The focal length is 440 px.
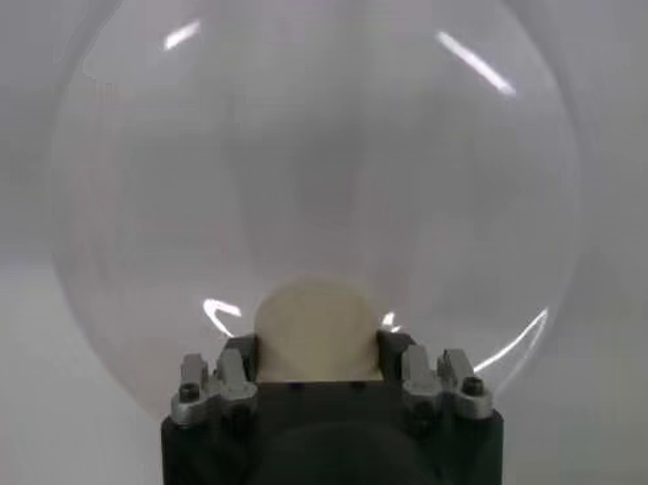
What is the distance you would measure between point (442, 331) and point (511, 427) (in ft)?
0.267

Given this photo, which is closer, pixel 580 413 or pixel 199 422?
pixel 199 422

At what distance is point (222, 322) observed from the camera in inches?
10.75

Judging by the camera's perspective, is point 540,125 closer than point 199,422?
No

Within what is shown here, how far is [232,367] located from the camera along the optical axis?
0.174 meters

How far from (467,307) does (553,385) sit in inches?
3.11

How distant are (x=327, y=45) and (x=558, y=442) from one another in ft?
0.980

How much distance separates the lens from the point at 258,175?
0.898 feet

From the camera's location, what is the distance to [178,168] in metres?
0.269

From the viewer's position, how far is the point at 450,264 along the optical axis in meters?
0.281

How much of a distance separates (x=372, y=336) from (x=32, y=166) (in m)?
0.238

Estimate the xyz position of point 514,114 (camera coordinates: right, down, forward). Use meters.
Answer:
(0.117, -0.079, 0.272)

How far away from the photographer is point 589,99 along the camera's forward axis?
0.937 feet

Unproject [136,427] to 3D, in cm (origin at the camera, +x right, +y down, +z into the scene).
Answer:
(-12.2, 12.1, 27.5)

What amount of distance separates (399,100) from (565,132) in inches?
4.09

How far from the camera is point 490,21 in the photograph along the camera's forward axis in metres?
0.261

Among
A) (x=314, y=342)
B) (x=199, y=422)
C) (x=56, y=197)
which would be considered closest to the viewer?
(x=199, y=422)

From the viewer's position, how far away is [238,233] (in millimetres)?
274

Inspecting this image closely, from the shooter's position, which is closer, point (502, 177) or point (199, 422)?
point (199, 422)

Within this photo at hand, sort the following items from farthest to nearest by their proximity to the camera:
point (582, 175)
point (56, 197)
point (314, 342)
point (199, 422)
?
point (582, 175), point (56, 197), point (314, 342), point (199, 422)

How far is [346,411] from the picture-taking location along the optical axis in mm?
151

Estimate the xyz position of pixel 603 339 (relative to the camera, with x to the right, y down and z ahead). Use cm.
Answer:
(18.4, 6.4, 28.9)

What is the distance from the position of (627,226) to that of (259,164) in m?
0.242
